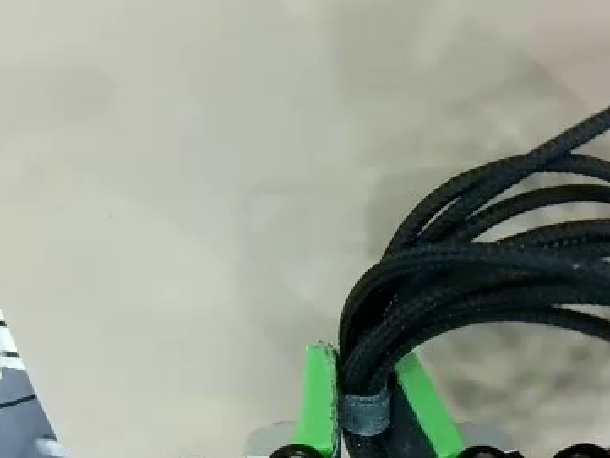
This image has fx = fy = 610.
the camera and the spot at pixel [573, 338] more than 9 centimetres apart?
yes
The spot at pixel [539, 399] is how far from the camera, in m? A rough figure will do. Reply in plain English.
Seen from the camera, the spot at pixel [539, 399] lies at a depth of 0.20 metres.
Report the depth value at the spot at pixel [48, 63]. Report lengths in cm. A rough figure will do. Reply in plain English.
The distance between the lens and the spot at pixel [48, 63] is 16 centimetres.
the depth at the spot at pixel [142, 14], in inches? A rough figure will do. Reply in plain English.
In camera coordinates, the spot at pixel [142, 14] has a depth of 6 inches.
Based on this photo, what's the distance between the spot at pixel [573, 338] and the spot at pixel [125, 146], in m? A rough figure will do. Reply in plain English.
The 3D distance between the spot at pixel [573, 338] and the spot at pixel [125, 146] comes to 0.15 metres.
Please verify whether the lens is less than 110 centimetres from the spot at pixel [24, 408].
no
